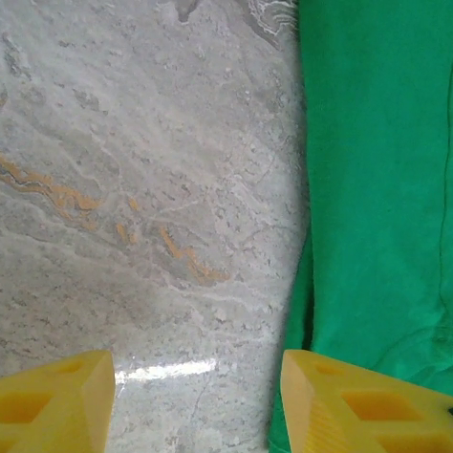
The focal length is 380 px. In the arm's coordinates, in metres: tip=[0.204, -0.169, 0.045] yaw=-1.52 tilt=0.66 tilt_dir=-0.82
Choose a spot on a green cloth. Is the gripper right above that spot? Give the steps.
Green cloth: at (392, 298)
Where the gripper would land: (144, 333)
Gap right in the picture ≈ 0.125 m
Gap up in the picture ≈ -0.001 m
Picture right, in the arm's axes = (cos(yaw), sin(yaw)) = (cos(-1.52), sin(-1.52)) = (0.051, -0.999)
Picture up, in the arm's axes = (-sin(yaw), cos(yaw)) = (0.999, 0.051)
Move = gap right * picture right + gap up * picture up = 0.125 * (0.051, -0.999) + (-0.001) * (0.999, 0.051) = (0.005, -0.125) m
New position = tip + move = (0.204, -0.169) + (0.005, -0.125) = (0.209, -0.294) m
Distance to move = sqrt(0.005^2 + (-0.125)^2) = 0.125 m
Lined up (within 0.02 m)? 0.125 >= 0.02, so no
